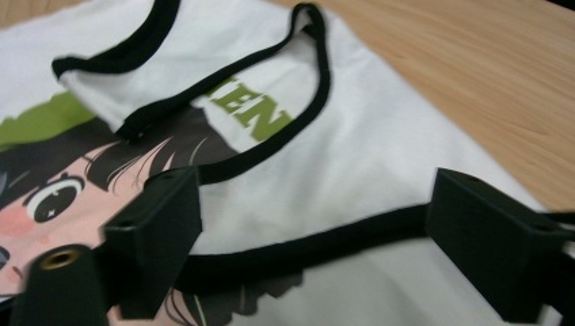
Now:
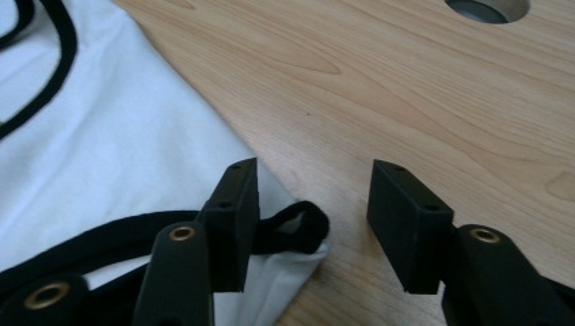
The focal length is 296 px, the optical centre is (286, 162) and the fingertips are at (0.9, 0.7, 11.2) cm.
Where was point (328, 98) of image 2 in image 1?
[544, 153]
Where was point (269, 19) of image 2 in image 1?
[472, 79]
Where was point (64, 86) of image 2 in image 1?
[330, 96]
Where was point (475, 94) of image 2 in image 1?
out of view
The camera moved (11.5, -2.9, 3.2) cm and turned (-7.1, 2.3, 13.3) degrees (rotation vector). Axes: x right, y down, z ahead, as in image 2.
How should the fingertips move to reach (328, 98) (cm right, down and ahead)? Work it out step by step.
In image 1: (544, 153)
Lens distortion: small
Corrected for the turn = (544, 153) rotated by (7.1, -2.3, -13.3) degrees = (517, 60)
Shift in x = 517 - 328 = 189 px
Pixels from centre = 517 - 286 = 231 px
Depth = (focal length * move right - pixels from centre * move ahead) / shift = (296 * 11.5 - 231 * 3.2) / 189 = (3404 - 739.2) / 189 = 2664.8 / 189 = 14.1 cm
Right of the camera = (x - centre x) * depth / focal length = (328 - 286) * 14.1 / 296 = 2.0 cm
Down from the camera = (y - centre y) * depth / focal length = (98 - 162) * 14.1 / 296 = -3.0 cm
Offset = (right, down, depth) - fingertips = (2.0, -3.0, 14.1) - (0.9, 0.7, 11.2) = (1.1, -3.7, 2.9) cm
Would the fingertips close on that exact spot? no
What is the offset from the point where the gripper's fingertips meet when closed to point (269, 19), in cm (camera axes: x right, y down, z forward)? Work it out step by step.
In image 1: (472, 79)
Lens distortion: small
Corrected for the turn = (472, 79) rotated by (7.1, -2.3, -13.3) degrees = (436, -1)
Shift in x = 436 - 269 = 167 px
Pixels from centre = 436 - 286 = 150 px
Depth = (focal length * move right - pixels from centre * move ahead) / shift = (296 * 11.5 - 150 * 3.2) / 167 = (3404 - 480) / 167 = 2924 / 167 = 17.5 cm
Right of the camera = (x - centre x) * depth / focal length = (269 - 286) * 17.5 / 296 = -1.0 cm
Down from the camera = (y - centre y) * depth / focal length = (19 - 162) * 17.5 / 296 = -8.5 cm
Offset = (right, down, depth) - fingertips = (-1.0, -8.5, 17.5) - (0.9, 0.7, 11.2) = (-1.9, -9.2, 6.3) cm
Would the fingertips close on that exact spot? no
